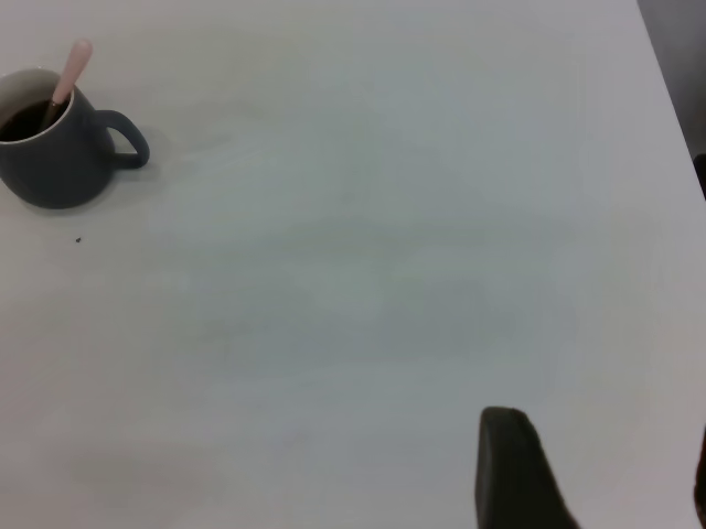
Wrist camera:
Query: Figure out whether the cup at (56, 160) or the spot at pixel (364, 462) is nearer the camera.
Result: the spot at pixel (364, 462)
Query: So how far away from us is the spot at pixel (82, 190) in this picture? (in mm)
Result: 571 mm
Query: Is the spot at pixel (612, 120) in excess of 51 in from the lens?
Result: no
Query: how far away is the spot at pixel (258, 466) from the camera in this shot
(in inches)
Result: 18.2 in
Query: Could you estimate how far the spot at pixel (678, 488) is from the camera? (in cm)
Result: 44.7 cm
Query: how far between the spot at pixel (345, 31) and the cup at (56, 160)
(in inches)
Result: 12.2 in
